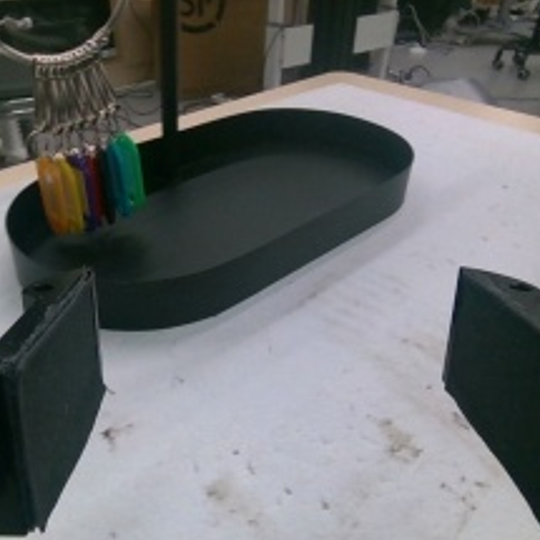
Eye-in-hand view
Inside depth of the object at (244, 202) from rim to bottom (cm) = 3 centimetres
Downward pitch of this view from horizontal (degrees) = 34°
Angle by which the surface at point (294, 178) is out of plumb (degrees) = 89°
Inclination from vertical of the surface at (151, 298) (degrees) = 1°
